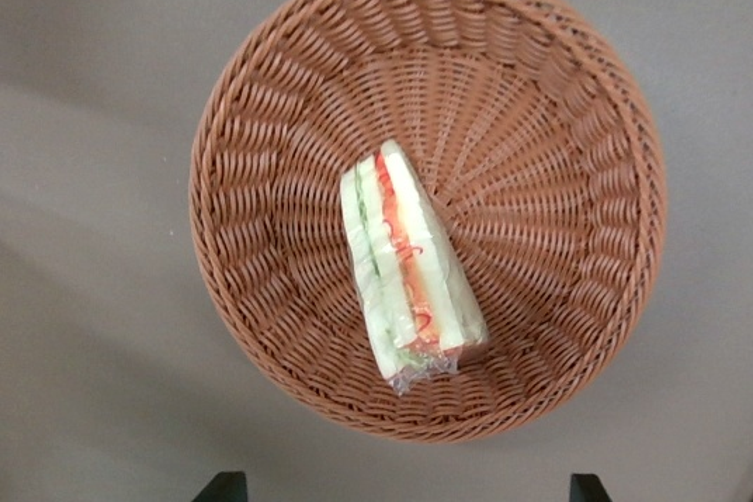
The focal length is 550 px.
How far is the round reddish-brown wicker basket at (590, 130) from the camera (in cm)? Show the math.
True size ≈ 28.8 cm
Edges: (190, 201), (665, 201)
Size in the image = 665 - 190 = 475 px
Depth = focal length · true size / size in the image = 550 · 28.8 / 475 = 33.3 cm
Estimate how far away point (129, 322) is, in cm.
42.3
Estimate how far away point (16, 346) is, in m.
0.43
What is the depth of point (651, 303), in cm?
39.0
